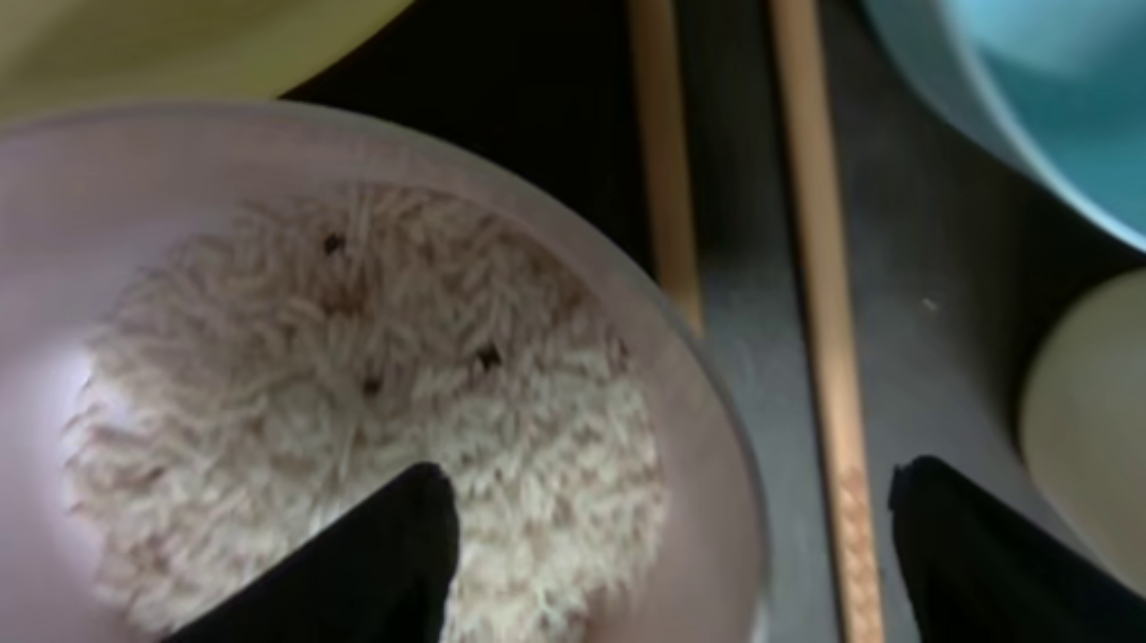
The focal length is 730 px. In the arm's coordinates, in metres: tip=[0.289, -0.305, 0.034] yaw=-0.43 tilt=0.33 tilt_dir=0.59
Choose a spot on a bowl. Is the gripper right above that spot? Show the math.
Bowl: at (37, 243)
Spot straight below the gripper: (624, 390)
Gap right in the image ≈ -0.079 m
Gap up in the image ≈ 0.032 m
Image right, in the arm's axes = (cos(yaw), sin(yaw)) = (cos(-0.43), sin(-0.43)) = (0.909, -0.417)
Image up, in the arm's axes = (-sin(yaw), cos(yaw)) = (0.417, 0.909)
Move = gap right × image right + gap up × image up = -0.079 × (0.909, -0.417) + 0.032 × (0.417, 0.909) = (-0.058, 0.062) m
Target = tip + move = (0.289, -0.305) + (-0.058, 0.062) = (0.231, -0.243) m
Distance to move = √((-0.058)² + 0.062²) = 0.085 m
Lined up (within 0.02 m)? 0.085 ≥ 0.02, so no
